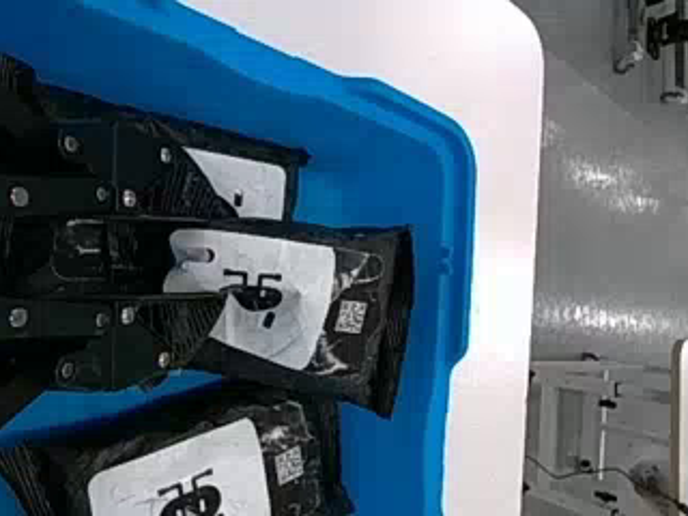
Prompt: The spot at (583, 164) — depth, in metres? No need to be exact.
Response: 2.08

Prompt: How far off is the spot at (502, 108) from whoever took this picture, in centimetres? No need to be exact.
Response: 39

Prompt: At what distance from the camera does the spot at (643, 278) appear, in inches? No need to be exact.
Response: 97

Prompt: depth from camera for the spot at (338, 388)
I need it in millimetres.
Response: 194

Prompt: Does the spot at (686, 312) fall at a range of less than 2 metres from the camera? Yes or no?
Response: No.

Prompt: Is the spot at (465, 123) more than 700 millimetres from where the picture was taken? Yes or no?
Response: No.

